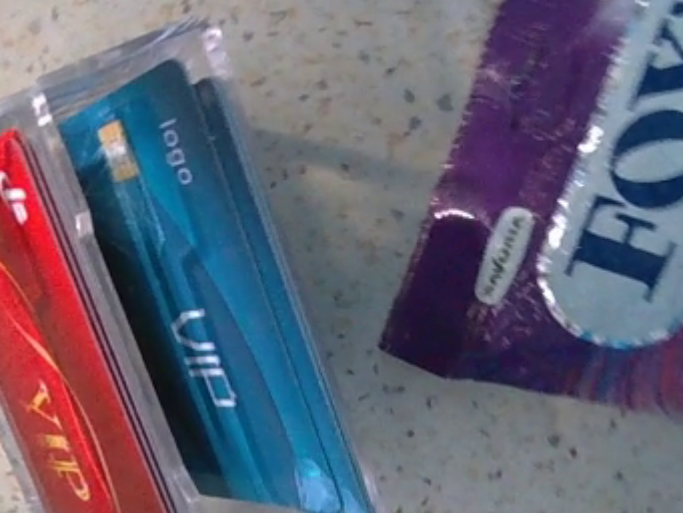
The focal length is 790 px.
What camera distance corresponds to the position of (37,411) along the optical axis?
0.16 m

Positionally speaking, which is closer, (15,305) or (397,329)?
(15,305)

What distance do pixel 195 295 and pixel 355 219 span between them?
66 millimetres

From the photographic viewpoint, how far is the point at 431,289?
0.634 feet

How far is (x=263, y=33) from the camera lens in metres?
0.19

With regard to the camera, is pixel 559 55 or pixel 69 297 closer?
pixel 69 297

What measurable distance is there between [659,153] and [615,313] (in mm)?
36

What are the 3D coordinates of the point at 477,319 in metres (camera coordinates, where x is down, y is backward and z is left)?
(0.015, -0.186, -0.032)

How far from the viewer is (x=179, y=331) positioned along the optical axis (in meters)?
0.14

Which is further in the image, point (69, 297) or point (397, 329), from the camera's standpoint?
point (397, 329)

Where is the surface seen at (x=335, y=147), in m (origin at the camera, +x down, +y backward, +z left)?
(-0.027, -0.193, 0.002)

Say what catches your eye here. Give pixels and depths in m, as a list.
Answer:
- cards (209,329): 0.140 m

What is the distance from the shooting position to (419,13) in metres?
0.19

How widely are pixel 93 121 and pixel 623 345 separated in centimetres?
12.3

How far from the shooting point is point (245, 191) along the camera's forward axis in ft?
0.46

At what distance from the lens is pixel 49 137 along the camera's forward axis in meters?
0.14

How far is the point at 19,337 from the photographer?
0.15 meters

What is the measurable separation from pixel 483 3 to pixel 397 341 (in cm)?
8.5
